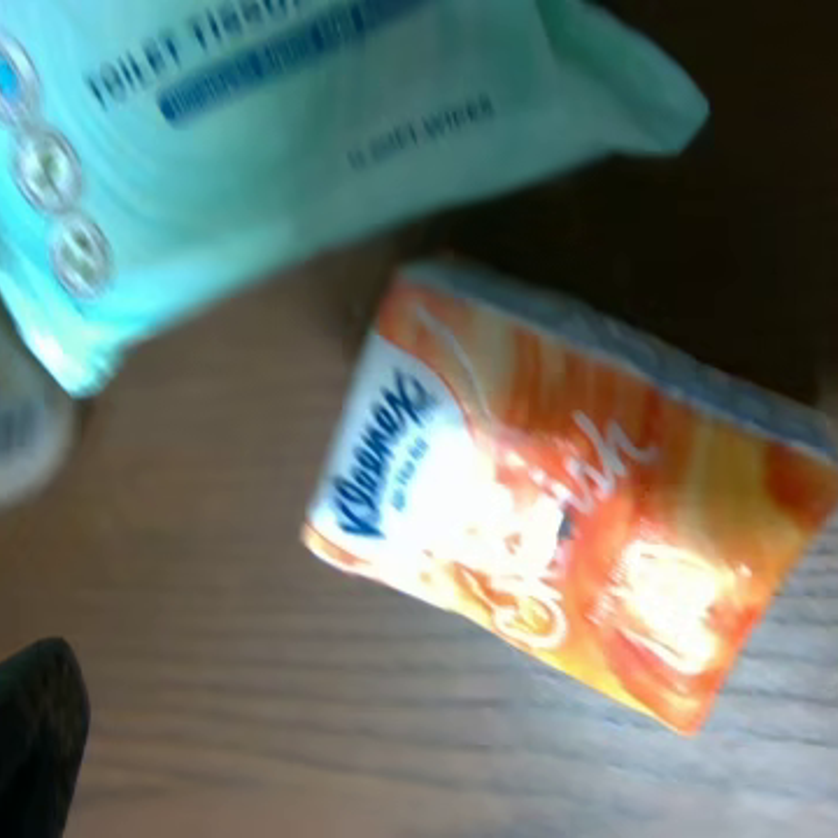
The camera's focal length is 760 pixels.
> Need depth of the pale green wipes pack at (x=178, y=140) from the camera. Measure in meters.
0.117 m
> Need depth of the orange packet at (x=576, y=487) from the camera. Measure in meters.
0.111 m
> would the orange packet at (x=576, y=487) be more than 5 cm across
yes
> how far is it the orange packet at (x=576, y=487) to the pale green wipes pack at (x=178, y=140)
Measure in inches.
3.2 in
